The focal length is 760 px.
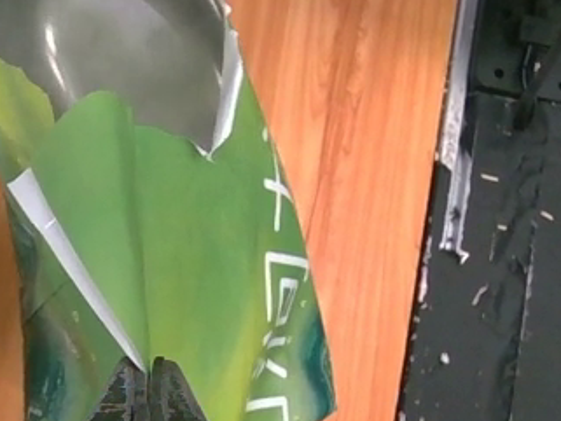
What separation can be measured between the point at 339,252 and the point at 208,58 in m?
0.257

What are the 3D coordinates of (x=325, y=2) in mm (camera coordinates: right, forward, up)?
(26, 505, 131)

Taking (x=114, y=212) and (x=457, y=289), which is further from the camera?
(x=457, y=289)

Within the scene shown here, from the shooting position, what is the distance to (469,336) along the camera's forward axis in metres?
0.463

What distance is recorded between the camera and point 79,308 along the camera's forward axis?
6.18 inches

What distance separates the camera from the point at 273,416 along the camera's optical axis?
0.828 feet

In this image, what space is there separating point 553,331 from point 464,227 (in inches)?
3.11

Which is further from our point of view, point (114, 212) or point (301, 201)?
point (301, 201)

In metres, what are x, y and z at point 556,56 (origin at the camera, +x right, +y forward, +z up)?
(0.165, 0.507, 0.092)

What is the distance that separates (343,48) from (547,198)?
0.154 meters

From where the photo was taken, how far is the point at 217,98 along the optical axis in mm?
219

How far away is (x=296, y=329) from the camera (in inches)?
10.32

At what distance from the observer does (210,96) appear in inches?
8.66

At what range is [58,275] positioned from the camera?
6.23 inches

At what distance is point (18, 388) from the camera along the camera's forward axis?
1.351ft

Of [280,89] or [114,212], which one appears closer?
[114,212]

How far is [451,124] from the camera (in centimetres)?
49.6

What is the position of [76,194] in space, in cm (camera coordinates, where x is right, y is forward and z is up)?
(-4.4, 15.7, 0.3)

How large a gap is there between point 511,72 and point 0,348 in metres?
0.353

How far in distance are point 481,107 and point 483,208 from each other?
0.213ft

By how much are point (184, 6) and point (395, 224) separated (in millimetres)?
276
